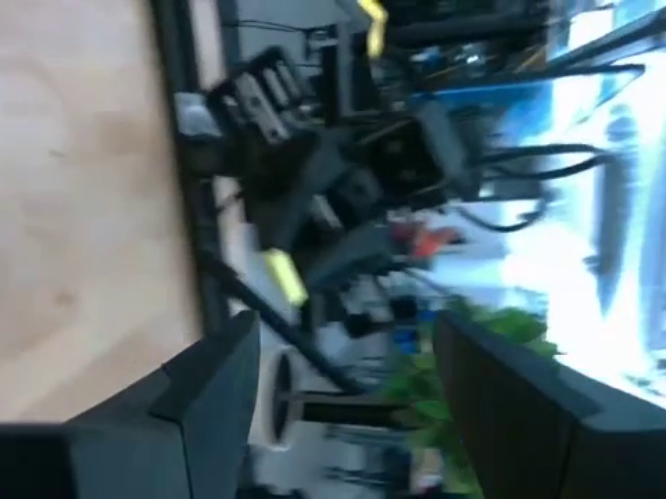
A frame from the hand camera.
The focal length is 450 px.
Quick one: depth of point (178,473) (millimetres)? 57 mm or so.
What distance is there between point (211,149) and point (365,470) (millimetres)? My estimate is 4921 mm.
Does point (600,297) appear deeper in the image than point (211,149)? yes
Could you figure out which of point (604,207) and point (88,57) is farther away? Point (604,207), it's more distant.
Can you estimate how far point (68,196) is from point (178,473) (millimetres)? ~417 mm
